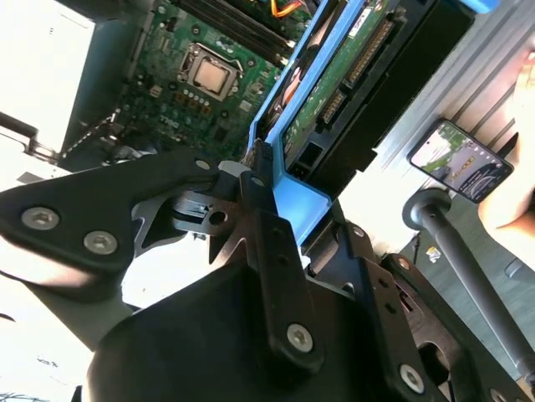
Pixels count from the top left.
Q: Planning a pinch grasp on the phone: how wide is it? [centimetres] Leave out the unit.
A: 7.6
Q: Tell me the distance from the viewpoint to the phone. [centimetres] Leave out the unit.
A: 49.5
